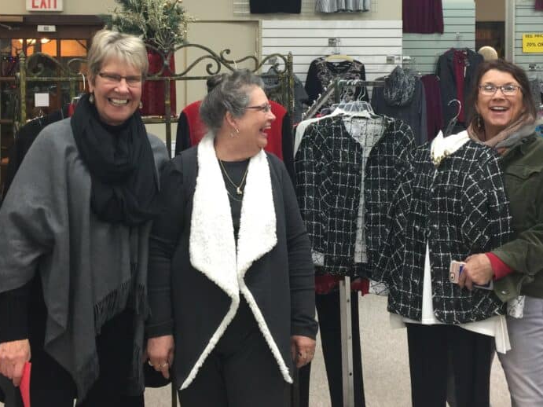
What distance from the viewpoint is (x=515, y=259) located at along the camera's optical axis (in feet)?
7.92

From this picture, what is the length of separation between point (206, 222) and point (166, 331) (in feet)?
1.21

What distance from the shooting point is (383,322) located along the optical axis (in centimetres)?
536

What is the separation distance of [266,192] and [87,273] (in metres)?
0.60

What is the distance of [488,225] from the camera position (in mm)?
2473

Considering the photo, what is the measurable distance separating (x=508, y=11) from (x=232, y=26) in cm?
354

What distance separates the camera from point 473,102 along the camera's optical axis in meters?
2.65

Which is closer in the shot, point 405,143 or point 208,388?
point 208,388

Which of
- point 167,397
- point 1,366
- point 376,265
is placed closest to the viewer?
point 1,366

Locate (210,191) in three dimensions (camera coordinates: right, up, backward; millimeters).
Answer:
(-189, 38, -2213)

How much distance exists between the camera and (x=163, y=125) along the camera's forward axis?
7870 mm

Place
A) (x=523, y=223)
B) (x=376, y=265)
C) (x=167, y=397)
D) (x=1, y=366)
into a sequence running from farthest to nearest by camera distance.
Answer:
(x=167, y=397)
(x=376, y=265)
(x=523, y=223)
(x=1, y=366)

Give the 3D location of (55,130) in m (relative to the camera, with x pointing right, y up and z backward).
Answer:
(-0.64, 0.22, -2.14)

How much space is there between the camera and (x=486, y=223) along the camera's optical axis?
247cm

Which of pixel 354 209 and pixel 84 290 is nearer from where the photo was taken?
pixel 84 290

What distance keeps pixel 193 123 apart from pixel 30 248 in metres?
1.29

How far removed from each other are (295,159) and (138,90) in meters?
1.24

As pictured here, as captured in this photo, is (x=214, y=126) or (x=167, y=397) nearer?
(x=214, y=126)

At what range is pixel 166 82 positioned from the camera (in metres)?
3.36

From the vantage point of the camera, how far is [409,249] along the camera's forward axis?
8.64ft

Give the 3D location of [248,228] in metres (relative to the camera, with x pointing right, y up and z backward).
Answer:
(-0.07, -0.08, -2.20)

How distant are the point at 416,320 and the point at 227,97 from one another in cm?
105

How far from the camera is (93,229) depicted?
2113 mm
